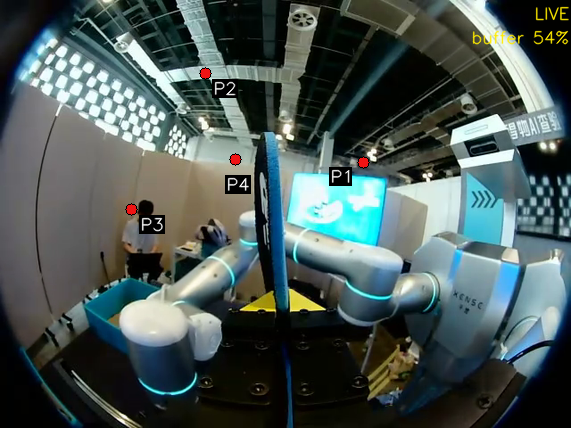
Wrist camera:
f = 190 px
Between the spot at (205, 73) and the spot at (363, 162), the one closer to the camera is the spot at (205, 73).
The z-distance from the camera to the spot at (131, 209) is 1.86 meters.
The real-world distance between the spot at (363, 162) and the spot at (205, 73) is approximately 6.31 meters.
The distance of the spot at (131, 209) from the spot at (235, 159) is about 5.68 meters.
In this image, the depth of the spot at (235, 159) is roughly 7.09 meters.
